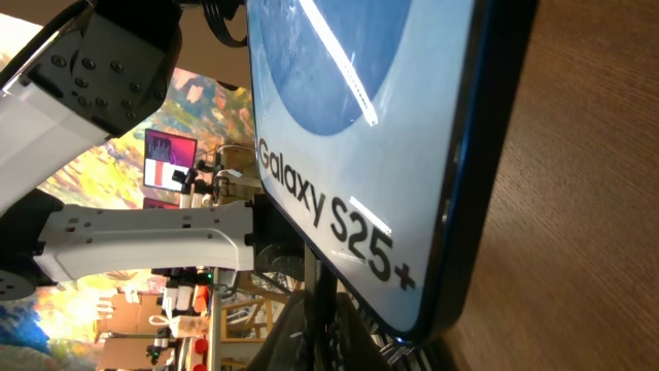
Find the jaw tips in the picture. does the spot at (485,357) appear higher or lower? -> lower
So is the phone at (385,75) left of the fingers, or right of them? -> right
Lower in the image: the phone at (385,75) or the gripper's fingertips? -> the gripper's fingertips
